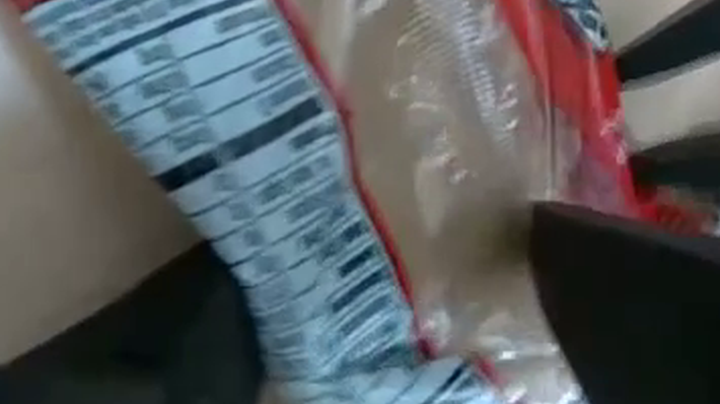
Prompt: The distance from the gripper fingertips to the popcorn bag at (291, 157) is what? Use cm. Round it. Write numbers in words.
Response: Three centimetres

